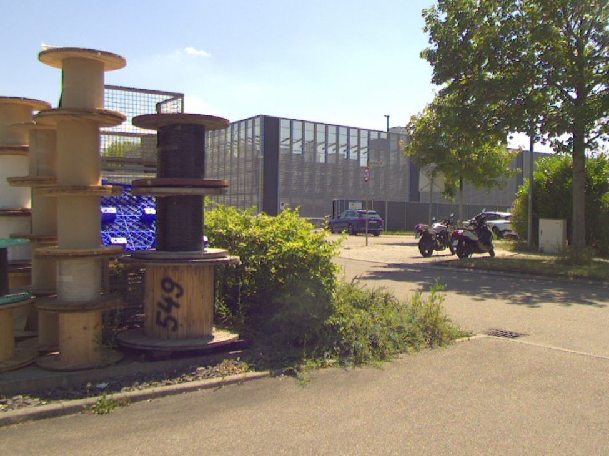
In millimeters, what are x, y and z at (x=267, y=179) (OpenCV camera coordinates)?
(-3032, -3901, 51097)

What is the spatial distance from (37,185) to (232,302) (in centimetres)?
293

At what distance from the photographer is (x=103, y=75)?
5911 millimetres

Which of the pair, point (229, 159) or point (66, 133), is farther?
point (229, 159)

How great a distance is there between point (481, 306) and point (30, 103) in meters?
6.99

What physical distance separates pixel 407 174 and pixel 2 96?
181 ft

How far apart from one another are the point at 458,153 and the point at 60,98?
25.3 meters

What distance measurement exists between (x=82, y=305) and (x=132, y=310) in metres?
1.25

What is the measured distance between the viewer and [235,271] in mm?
7437

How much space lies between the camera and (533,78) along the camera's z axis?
689 inches

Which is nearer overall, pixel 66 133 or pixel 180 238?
pixel 66 133

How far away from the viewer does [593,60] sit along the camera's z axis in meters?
15.4

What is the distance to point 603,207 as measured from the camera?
19880mm

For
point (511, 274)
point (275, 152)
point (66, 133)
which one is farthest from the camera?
point (275, 152)

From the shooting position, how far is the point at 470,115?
1635 centimetres

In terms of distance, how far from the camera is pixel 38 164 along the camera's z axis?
6271mm

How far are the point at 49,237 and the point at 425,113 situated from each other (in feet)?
73.9

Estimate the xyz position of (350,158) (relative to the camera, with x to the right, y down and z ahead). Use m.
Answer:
(4.17, -6.02, 55.89)

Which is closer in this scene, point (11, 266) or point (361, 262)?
point (11, 266)

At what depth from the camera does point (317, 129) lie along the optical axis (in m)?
53.7

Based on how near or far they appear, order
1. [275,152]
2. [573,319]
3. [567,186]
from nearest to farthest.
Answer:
[573,319]
[567,186]
[275,152]

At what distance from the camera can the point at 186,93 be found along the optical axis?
7.87 meters

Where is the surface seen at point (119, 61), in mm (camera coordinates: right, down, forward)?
(-1797, -1564, 5970)
